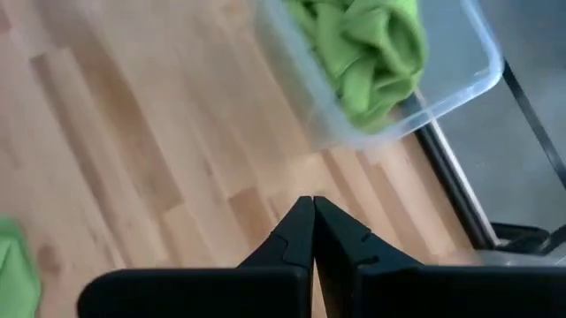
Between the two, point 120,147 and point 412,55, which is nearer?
point 412,55

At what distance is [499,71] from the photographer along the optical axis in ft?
0.889

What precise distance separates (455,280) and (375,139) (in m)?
0.210

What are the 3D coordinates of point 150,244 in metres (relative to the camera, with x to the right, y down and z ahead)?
(-0.159, 0.098, 0.329)

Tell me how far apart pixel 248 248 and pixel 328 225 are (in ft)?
0.951

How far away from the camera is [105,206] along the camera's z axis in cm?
32.5

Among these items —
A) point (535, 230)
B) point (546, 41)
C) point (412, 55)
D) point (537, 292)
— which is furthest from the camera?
point (546, 41)

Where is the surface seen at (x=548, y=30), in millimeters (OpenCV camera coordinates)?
(1542, -766, 1688)

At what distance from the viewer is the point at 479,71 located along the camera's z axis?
28.3 centimetres

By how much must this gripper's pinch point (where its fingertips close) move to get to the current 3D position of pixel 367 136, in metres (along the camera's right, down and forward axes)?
(0.054, -0.037, 0.126)

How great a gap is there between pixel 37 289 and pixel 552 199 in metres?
2.073

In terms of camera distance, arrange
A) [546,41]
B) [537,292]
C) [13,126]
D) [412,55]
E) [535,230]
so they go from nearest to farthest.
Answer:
[537,292], [412,55], [13,126], [535,230], [546,41]

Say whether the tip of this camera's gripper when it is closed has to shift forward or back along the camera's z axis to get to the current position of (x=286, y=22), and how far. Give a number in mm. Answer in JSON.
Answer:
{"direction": "forward", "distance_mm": 127}

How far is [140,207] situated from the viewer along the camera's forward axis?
33.2 centimetres

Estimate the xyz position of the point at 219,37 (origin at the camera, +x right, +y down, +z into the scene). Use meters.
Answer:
(-0.091, -0.162, 0.378)

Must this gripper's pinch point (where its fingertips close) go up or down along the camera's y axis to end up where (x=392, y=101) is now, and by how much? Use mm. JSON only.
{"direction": "up", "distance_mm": 87}

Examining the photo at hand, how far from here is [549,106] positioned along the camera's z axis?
160.9 cm

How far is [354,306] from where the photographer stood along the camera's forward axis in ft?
0.199

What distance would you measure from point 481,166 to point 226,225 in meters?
1.544

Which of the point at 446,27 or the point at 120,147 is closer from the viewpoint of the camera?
the point at 446,27

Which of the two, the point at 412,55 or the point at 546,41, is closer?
the point at 412,55

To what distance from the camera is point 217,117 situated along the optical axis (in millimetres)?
364

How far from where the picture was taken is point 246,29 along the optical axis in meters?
0.386

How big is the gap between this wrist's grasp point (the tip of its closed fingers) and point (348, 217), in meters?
0.025

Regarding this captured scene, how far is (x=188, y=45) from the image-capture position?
369mm

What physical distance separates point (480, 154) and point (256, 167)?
1.516 meters

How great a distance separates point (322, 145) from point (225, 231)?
16.5 cm
